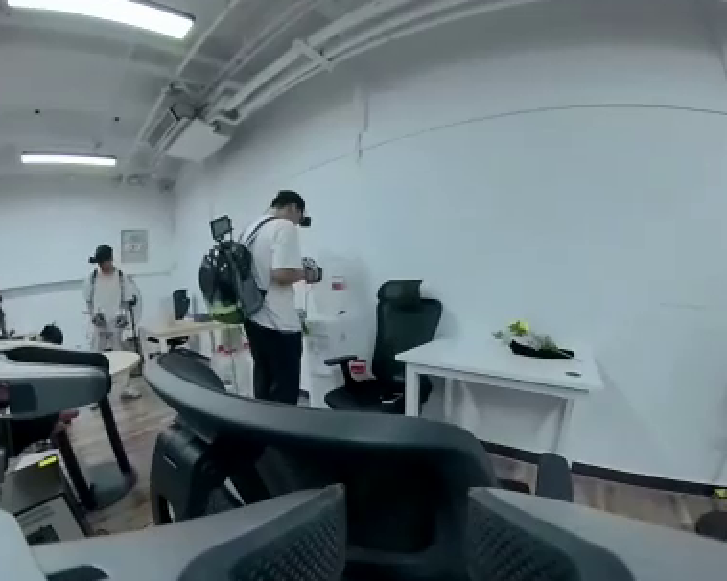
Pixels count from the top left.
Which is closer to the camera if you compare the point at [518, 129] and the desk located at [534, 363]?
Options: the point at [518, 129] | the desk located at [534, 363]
the desk located at [534, 363]

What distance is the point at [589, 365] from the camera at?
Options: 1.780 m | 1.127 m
1.127 m

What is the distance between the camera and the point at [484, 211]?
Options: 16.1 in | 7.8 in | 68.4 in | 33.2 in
68.4 in

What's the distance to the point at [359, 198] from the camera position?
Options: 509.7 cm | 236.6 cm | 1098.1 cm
236.6 cm

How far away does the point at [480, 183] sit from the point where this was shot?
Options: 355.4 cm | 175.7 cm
175.7 cm

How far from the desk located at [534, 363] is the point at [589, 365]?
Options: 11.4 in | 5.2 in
11.4 in

